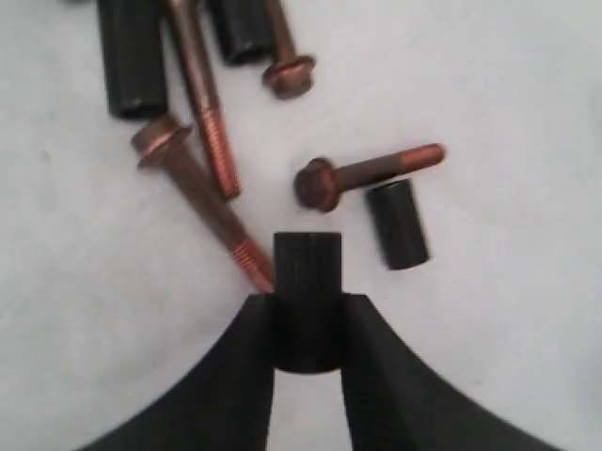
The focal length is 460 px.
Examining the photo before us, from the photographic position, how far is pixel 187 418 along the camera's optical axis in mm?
67

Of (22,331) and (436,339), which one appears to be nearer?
(22,331)

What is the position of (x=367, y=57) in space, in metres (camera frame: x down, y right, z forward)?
(-0.058, 0.026, 0.181)

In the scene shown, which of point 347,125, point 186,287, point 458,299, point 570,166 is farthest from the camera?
point 570,166

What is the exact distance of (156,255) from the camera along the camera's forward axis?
0.478 ft

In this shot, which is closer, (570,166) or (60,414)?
(60,414)

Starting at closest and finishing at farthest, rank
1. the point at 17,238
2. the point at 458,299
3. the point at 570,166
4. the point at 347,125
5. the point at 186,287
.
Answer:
the point at 17,238 < the point at 186,287 < the point at 347,125 < the point at 458,299 < the point at 570,166

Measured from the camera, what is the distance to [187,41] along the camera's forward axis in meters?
0.136

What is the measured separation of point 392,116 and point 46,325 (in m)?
0.141

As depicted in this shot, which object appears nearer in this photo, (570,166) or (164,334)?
(164,334)

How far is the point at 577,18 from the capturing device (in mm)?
243

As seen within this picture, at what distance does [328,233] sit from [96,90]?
0.080 meters

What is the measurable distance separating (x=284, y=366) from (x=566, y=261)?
0.614 feet

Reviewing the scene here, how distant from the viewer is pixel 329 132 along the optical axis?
0.571ft

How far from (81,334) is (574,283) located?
0.228 meters

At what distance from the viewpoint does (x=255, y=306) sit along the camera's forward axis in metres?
0.106

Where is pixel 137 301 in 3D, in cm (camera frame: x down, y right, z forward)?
(2.9, -5.0, 14.4)

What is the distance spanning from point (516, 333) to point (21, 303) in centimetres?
20.2

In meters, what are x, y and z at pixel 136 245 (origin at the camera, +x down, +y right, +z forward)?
(0.012, -0.051, 0.143)

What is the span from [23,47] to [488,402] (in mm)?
221

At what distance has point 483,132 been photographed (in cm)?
21.1

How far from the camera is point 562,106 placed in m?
0.237

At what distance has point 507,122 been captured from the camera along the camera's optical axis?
218 millimetres
